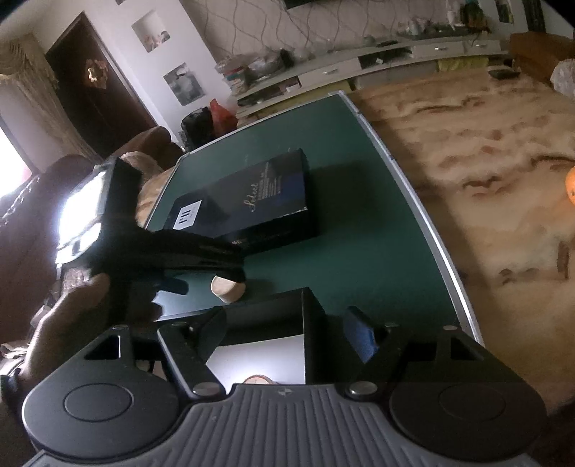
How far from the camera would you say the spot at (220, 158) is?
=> 26.2 inches
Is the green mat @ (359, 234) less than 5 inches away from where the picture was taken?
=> no
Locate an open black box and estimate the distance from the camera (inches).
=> (313, 323), 8.7 inches
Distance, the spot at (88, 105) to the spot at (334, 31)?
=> 95.9 inches
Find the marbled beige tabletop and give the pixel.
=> (485, 162)
